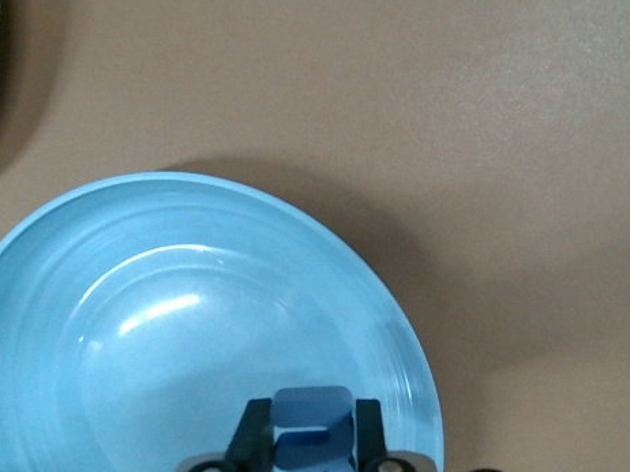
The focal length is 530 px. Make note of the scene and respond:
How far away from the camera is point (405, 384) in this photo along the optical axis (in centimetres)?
19.1

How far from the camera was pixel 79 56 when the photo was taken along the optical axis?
0.217m

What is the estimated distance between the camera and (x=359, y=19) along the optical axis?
0.193 m

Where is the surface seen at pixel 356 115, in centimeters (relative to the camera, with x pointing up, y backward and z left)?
(4.5, -19.8, -1.6)

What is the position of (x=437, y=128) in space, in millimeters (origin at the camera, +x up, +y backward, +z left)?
(40, -193, -45)

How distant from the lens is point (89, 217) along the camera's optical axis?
202 millimetres

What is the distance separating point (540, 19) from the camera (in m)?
0.181

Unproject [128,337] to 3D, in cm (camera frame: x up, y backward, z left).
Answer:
(-4.2, -22.1, 7.6)

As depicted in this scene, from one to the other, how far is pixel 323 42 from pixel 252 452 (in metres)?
0.143

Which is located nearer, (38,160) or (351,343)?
(351,343)

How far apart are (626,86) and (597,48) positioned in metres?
0.017

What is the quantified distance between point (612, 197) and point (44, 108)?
0.743ft

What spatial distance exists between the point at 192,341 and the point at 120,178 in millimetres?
72

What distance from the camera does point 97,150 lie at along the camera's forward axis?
0.726ft

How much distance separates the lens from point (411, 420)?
193 millimetres

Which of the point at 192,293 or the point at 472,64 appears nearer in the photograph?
the point at 472,64

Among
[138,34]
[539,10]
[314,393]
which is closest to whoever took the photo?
[314,393]

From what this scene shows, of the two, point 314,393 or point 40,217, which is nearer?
point 314,393

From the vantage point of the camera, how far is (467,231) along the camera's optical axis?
0.196m

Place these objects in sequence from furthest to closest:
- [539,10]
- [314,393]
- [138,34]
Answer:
[138,34], [539,10], [314,393]

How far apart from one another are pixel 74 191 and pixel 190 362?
80mm

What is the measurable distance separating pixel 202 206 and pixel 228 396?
7.8cm

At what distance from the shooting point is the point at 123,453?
22.9cm
